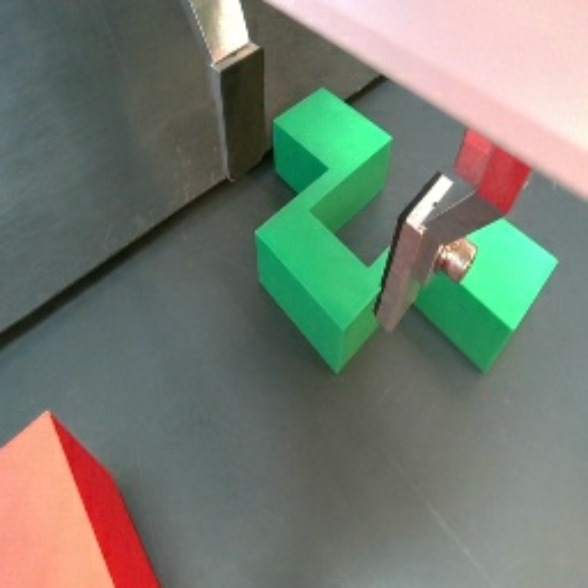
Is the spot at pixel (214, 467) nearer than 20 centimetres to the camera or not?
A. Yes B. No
A. Yes
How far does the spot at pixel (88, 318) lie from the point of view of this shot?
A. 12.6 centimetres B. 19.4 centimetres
B. 19.4 centimetres
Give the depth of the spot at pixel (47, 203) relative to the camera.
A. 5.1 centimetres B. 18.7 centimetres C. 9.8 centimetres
B. 18.7 centimetres
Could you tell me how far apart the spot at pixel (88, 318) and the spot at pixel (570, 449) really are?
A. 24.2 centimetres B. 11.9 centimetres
A. 24.2 centimetres
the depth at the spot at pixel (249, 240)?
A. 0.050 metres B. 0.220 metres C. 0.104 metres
B. 0.220 metres
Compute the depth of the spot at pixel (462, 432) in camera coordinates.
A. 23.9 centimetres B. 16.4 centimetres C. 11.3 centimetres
B. 16.4 centimetres
